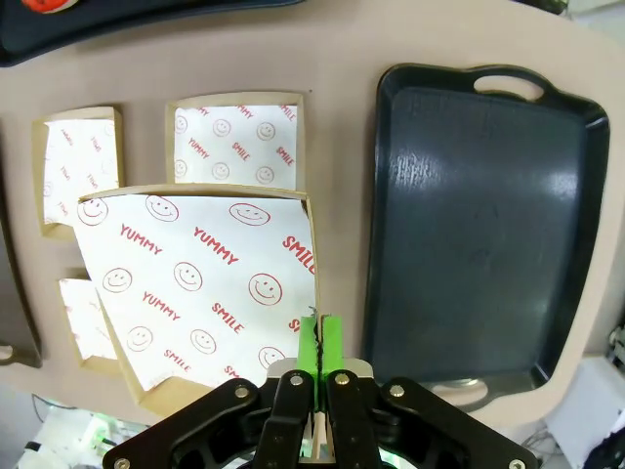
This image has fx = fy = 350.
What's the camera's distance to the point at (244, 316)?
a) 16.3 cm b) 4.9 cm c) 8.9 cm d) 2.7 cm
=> a)
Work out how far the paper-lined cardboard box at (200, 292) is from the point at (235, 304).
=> 1.8 cm.
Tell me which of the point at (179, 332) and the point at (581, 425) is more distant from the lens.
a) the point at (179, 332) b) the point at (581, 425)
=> b)
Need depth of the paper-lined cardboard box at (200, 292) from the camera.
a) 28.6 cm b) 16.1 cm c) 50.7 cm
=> b)
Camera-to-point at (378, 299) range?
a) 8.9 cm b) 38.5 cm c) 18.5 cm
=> b)
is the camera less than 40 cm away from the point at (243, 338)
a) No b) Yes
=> b)
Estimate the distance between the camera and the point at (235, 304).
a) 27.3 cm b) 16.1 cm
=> b)
